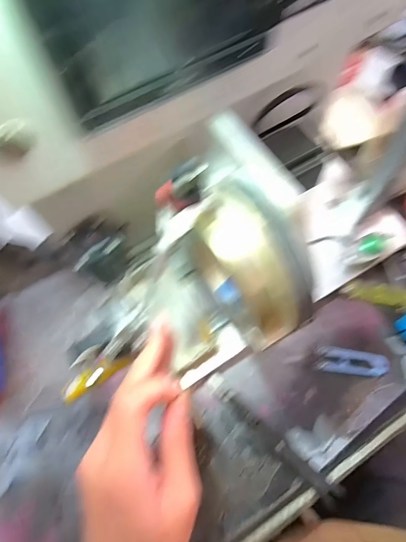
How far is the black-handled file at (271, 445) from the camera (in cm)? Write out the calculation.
Opposite edges: (208, 380), (335, 498)
True span ≈ 17.2 cm
Span in the image = √((335 − 208)² + (498 − 380)²) = 173 px
Focal length ≈ 330 px
Distance from the camera = focal length × true span ÷ span in the image = 330 × 17.2 ÷ 173 = 32.8 cm
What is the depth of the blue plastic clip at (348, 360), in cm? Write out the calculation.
Opposite edges: (316, 355), (389, 367)
True span ≈ 7.9 cm
Span in the image = √((389 − 316)² + (367 − 355)²) = 74 px
Distance from the camera = focal length × true span ÷ span in the image = 330 × 7.9 ÷ 74 = 35.2 cm
